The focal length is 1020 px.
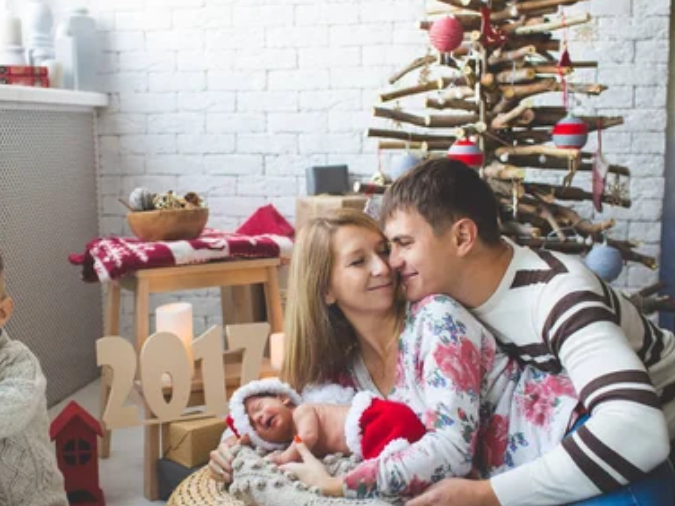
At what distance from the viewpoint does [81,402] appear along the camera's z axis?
3581 millimetres

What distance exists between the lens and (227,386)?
116 inches

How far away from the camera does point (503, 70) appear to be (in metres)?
2.84

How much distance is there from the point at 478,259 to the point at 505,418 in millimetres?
317

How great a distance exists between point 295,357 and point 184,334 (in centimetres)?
62

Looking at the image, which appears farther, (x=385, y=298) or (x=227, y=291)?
(x=227, y=291)

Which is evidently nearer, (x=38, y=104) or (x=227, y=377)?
(x=227, y=377)

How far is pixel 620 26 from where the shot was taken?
11.7ft

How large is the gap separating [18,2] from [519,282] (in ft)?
8.83

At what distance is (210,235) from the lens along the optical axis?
3.07 meters

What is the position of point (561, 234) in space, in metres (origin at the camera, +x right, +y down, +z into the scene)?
(0.60, -0.05, 2.74)

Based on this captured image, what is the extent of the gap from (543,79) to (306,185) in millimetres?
1206

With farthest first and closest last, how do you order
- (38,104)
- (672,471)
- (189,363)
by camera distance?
1. (38,104)
2. (189,363)
3. (672,471)

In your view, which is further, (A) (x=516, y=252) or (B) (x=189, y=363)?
(B) (x=189, y=363)

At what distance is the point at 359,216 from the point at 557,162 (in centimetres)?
93

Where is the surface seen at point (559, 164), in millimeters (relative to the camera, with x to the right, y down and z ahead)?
(624, -250, 2896)

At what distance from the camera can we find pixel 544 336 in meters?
1.89

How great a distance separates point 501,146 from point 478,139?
0.07 m

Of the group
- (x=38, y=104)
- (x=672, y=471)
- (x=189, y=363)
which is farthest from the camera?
(x=38, y=104)

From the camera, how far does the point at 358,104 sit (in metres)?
3.78

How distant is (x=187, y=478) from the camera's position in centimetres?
236

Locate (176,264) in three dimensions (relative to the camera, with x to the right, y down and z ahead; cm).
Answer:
(-45, 3, 284)

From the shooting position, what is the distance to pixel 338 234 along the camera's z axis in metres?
2.15
